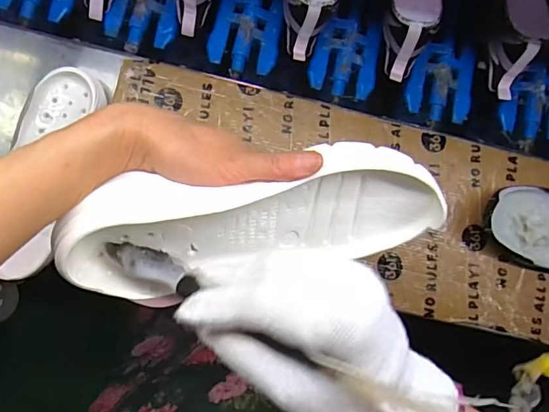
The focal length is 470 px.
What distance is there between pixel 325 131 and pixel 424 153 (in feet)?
0.422

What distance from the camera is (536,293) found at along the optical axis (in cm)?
60.4

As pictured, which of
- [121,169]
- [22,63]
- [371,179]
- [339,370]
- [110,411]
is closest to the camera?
[339,370]

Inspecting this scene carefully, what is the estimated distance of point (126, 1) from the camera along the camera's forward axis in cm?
59.2

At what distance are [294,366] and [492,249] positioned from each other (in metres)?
0.436

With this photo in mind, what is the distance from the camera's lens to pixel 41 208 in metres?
0.254

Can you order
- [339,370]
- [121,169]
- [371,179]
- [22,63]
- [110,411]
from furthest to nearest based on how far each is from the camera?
1. [22,63]
2. [110,411]
3. [371,179]
4. [121,169]
5. [339,370]

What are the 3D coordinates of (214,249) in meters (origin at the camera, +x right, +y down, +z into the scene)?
(-0.041, 0.030, 0.329)

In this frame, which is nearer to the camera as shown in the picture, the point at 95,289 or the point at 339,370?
the point at 339,370

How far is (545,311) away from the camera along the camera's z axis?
1.977 ft

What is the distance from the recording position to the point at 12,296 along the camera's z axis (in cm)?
64.1

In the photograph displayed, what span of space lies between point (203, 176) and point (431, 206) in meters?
0.164

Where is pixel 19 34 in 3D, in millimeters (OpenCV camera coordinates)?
(-300, -203, 548)

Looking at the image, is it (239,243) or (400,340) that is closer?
(400,340)

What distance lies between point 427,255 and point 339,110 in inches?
8.31

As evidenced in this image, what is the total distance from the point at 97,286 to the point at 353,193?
18.1cm

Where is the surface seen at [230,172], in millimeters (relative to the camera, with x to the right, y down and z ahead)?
(-27, -20, 288)

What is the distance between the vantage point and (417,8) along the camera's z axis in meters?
0.534

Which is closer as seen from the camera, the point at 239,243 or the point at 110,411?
the point at 239,243

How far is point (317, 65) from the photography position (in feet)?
2.048

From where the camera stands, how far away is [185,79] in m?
0.566

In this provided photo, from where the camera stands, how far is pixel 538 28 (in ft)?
1.792

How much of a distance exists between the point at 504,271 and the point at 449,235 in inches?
3.25
